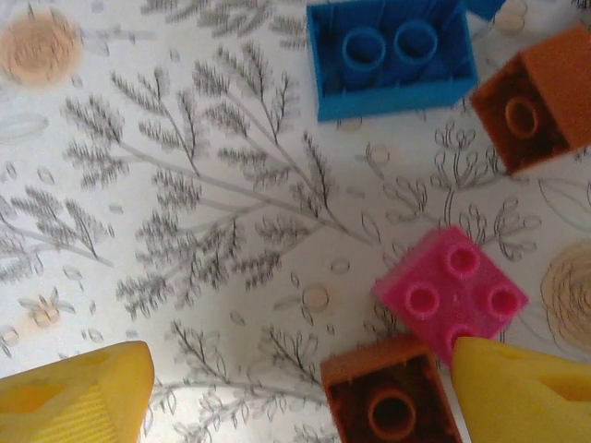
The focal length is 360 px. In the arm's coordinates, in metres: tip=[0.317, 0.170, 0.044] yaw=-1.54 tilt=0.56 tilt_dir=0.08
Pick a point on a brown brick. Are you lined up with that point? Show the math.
Brown brick: pixel (392, 406)
Spot straight below the gripper: (304, 336)
Error right in the picture ≈ 0.025 m
Error up in the picture ≈ -0.017 m
Picture right, in the arm's axes = (cos(yaw), sin(yaw)) = (cos(-1.54), sin(-1.54)) = (0.031, -1.000)
Picture up, in the arm's axes = (-sin(yaw), cos(yaw)) = (1.000, 0.031)
Move = error right × picture right + error up × picture up = 0.025 × (0.031, -1.000) + (-0.017) × (1.000, 0.031) = (-0.016, -0.026) m
Target = tip + move = (0.317, 0.170) + (-0.016, -0.026) = (0.301, 0.144) m
Distance to move = √((-0.016)² + (-0.026)²) = 0.031 m
Lined up (within 0.02 m)? 0.031 ≥ 0.02, so no
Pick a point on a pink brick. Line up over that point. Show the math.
Pink brick: pixel (452, 295)
Spot straight below the gripper: (304, 336)
Error right in the picture ≈ 0.043 m
Error up in the picture ≈ 0.015 m
Picture right, in the arm's axes = (cos(yaw), sin(yaw)) = (cos(-1.54), sin(-1.54)) = (0.031, -1.000)
Picture up, in the arm's axes = (-sin(yaw), cos(yaw)) = (1.000, 0.031)
Move = error right × picture right + error up × picture up = 0.043 × (0.031, -1.000) + 0.015 × (1.000, 0.031) = (0.016, -0.043) m
Target = tip + move = (0.317, 0.170) + (0.016, -0.043) = (0.333, 0.127) m
Distance to move = √(0.016² + (-0.043)²) = 0.046 m
Lined up already (within 0.02 m)? 0.046 ≥ 0.02, so no
